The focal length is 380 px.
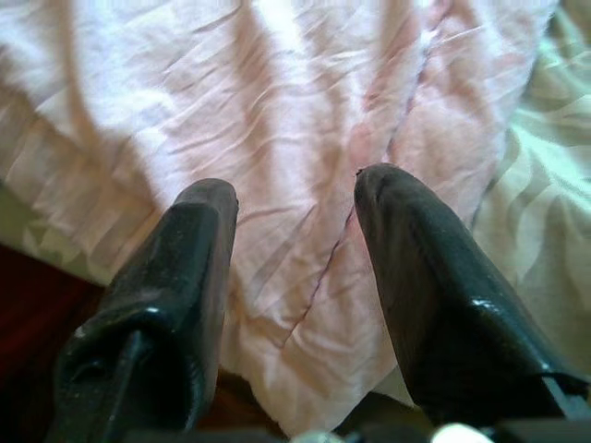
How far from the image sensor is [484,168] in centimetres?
15.0

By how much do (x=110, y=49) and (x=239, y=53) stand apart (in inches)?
2.40

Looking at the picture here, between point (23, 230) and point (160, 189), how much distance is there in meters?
0.124

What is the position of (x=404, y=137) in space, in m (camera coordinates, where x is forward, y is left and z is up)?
(0.155, -0.048, 0.034)

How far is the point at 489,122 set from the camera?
0.151 m

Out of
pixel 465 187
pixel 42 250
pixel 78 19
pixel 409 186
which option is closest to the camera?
pixel 409 186

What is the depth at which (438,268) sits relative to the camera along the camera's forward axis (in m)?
0.060

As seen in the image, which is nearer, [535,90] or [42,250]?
[535,90]

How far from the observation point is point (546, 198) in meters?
0.152

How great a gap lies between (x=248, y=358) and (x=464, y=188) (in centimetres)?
12.5

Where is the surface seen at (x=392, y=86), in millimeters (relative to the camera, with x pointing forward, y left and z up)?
(161, -44, 58)

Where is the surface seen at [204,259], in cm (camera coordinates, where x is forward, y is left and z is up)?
(6.2, 1.5, -0.7)

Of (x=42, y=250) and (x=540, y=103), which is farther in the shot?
(x=42, y=250)

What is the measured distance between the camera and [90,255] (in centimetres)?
20.2

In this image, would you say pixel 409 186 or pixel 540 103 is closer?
pixel 409 186

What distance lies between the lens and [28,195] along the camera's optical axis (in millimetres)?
196

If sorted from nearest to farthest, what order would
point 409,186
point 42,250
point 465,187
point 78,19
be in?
point 409,186, point 465,187, point 78,19, point 42,250

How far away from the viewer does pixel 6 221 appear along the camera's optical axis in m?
0.230

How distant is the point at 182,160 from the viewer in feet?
0.559

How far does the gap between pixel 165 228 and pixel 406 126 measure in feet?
0.397

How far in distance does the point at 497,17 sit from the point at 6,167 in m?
0.250

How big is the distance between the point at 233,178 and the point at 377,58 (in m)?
0.085

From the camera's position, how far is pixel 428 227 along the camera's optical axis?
66 mm
